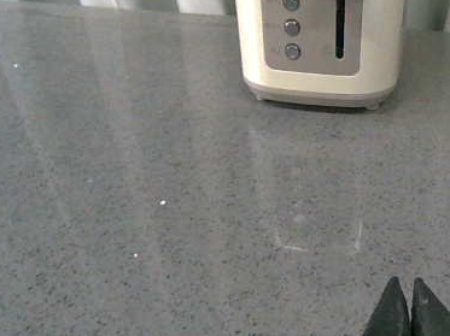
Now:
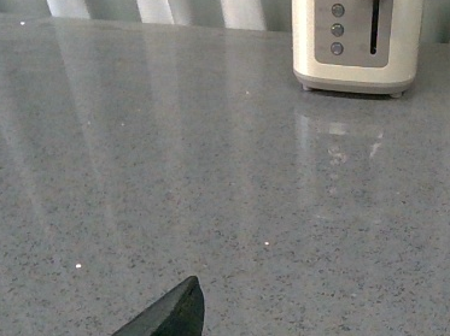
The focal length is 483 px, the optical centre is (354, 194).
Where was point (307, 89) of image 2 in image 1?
[260, 100]
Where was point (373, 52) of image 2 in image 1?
[339, 56]
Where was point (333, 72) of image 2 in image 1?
[290, 81]
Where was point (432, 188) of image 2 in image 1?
[409, 258]
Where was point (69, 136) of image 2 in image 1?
out of view
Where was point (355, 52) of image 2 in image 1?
[316, 56]
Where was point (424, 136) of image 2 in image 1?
[403, 169]
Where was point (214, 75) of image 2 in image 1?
[150, 77]
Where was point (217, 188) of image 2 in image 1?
[113, 262]
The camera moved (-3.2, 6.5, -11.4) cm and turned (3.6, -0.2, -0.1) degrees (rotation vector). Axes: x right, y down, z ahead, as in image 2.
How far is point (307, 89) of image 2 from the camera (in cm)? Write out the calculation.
In image 1: (260, 100)
Lens distortion: small
Corrected for the turn = (260, 100) rotated by (-3.6, 0.2, 0.1) degrees = (263, 131)
Disparity in x = 263 − 307 = -44 px
Pixels from centre = 263 − 354 = -91 px
Depth = (focal length × move right − pixels from centre × move ahead) ÷ disparity = (483 × (-3.2) − (-91) × (-11.4)) ÷ (-44) = (-1545.6 − 1037.4) ÷ (-44) = -2583 ÷ (-44) = 58.7 cm
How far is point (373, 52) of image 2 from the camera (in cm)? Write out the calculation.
In image 1: (339, 56)
Lens distortion: small
Corrected for the turn = (339, 56) rotated by (-3.6, 0.2, 0.1) degrees = (341, 88)
Disparity in y = 88 − 52 = 36 px
Pixels from centre = 88 − 194 = -106 px
Depth = (focal length × move down − pixels from centre × move ahead) ÷ disparity = (483 × 6.5 − (-106) × (-11.4)) ÷ 36 = (3139.5 − 1208.4) ÷ 36 = 1931.1 ÷ 36 = 53.6 cm
